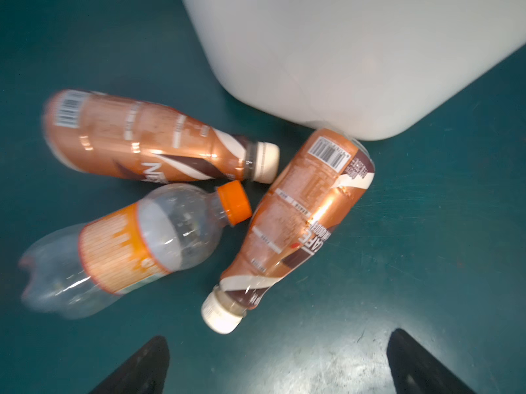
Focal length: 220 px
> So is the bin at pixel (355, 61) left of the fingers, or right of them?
right
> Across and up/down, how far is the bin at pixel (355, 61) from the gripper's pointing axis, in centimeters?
right: 4.6 / up: 10.3
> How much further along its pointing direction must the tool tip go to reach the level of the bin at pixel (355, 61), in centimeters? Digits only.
8.0
